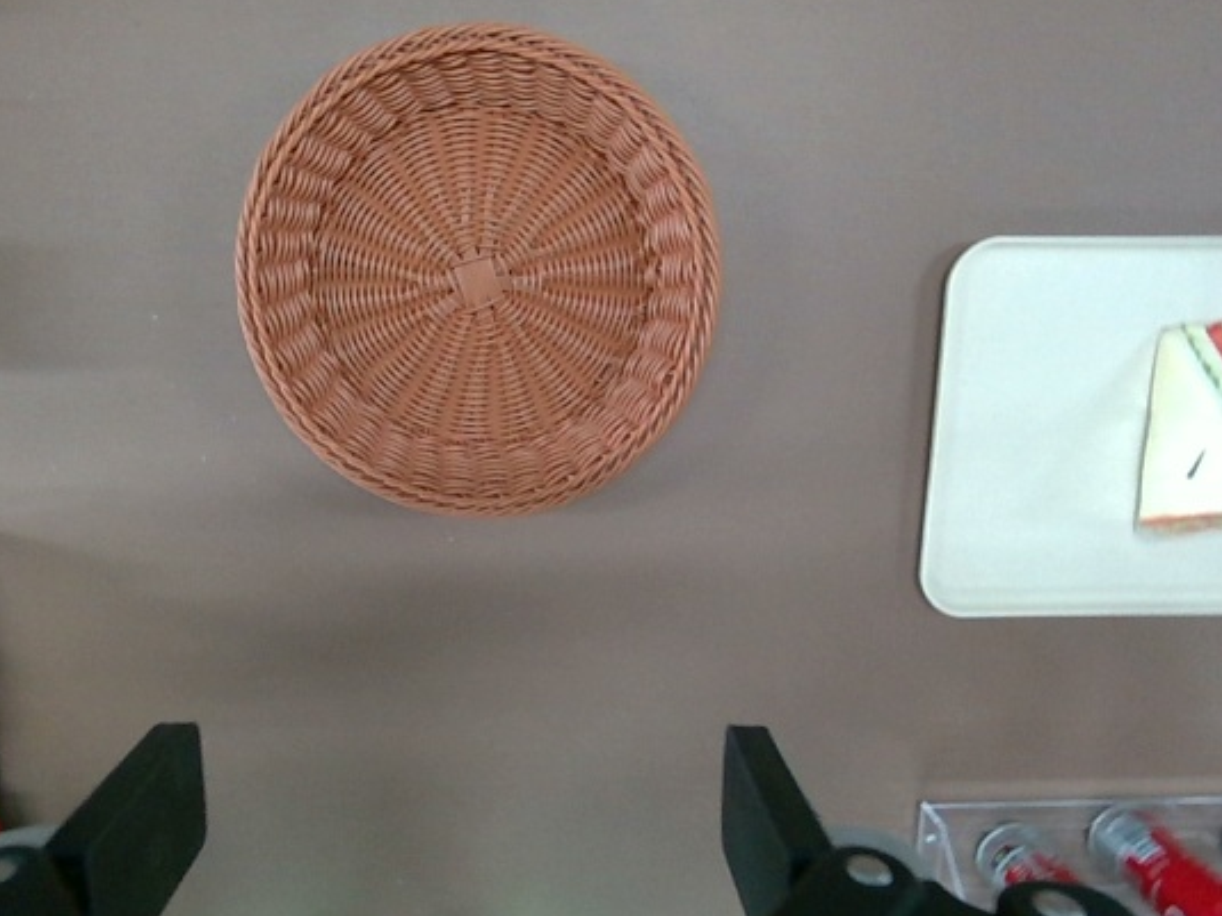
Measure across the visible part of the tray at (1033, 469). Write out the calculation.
Physical size ≈ 27.0 cm
Edge pixels: (1090, 238), (1090, 615)
Size in pixels = 615 - 238 = 377 px
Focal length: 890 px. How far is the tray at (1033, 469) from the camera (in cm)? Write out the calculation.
Depth = focal length · physical size / size in pixels = 890 · 27.0 / 377 = 63.7 cm
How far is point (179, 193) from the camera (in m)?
0.58
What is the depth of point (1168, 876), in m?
0.61
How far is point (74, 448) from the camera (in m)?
0.61
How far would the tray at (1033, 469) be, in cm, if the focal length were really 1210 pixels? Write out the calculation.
Depth = focal length · physical size / size in pixels = 1210 · 27.0 / 377 = 86.7 cm
